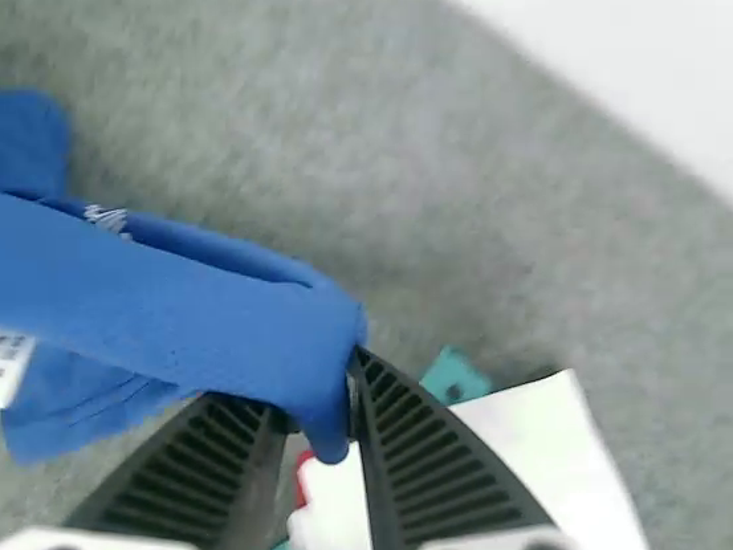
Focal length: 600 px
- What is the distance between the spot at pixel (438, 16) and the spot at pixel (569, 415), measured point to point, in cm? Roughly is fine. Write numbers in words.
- Twenty-eight centimetres
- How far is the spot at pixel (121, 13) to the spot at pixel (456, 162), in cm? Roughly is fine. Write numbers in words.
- Twenty-two centimetres
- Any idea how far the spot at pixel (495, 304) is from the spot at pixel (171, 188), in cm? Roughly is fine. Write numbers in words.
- Twenty-two centimetres
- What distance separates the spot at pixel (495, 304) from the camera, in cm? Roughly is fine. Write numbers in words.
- Forty centimetres
